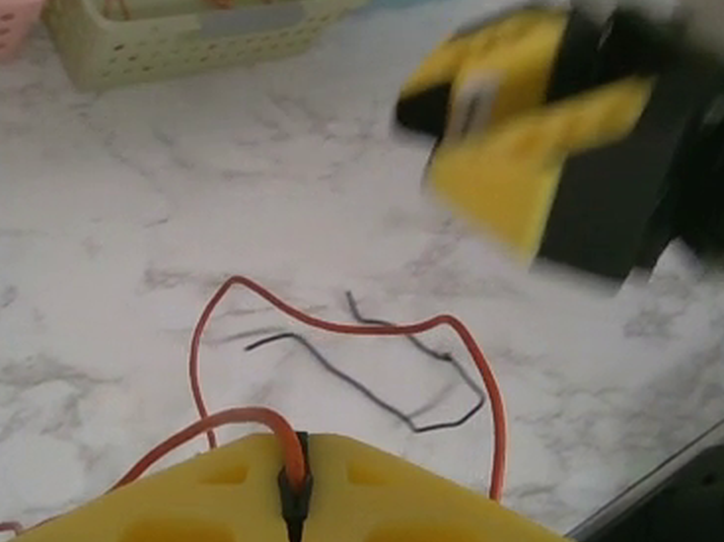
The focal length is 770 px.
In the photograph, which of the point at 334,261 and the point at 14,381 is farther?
the point at 334,261

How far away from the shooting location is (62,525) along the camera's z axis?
69 millimetres

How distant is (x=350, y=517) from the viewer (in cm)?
7.3

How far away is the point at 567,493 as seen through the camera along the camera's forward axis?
571 mm

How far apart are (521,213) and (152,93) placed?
360mm

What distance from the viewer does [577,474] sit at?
583mm

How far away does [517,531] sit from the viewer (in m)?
0.073

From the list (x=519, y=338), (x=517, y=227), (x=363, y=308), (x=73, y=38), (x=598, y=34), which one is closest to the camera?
(x=517, y=227)

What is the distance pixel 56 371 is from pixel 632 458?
0.436m

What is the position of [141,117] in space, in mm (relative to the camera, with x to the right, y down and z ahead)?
(-148, -103, 500)

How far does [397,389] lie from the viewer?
1.731ft

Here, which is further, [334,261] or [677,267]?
[677,267]

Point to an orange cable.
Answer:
(334, 326)

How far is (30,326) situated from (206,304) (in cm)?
10.7

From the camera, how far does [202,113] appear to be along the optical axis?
0.526 meters

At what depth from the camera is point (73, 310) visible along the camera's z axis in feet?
1.413

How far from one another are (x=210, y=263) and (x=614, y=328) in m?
0.356

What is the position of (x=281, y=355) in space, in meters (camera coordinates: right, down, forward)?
(-0.052, 0.054, 0.491)
